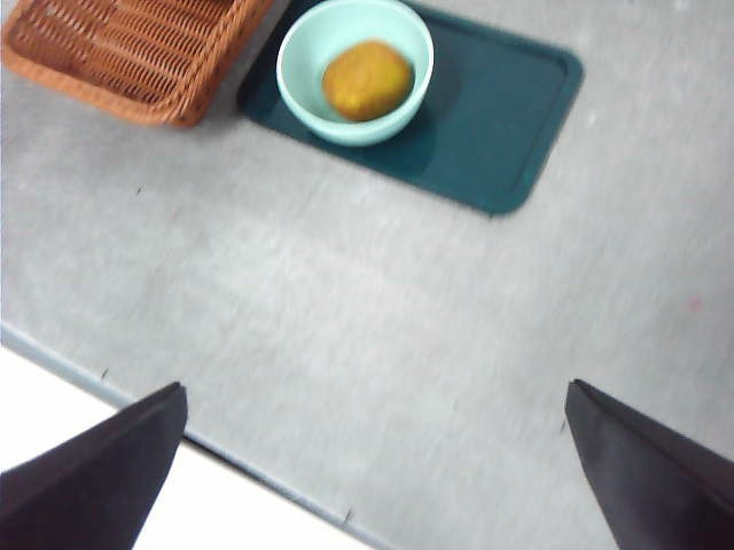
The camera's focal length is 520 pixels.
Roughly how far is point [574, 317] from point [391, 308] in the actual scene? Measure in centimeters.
I get 13.4 cm.

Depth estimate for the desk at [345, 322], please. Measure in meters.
0.398 m, roughly.

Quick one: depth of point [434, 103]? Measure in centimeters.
It's 43.9 cm away.

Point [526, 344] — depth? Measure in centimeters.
Somewhere near 38.0 cm.

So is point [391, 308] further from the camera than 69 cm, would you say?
no

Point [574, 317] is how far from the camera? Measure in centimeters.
Close to 38.1 cm.

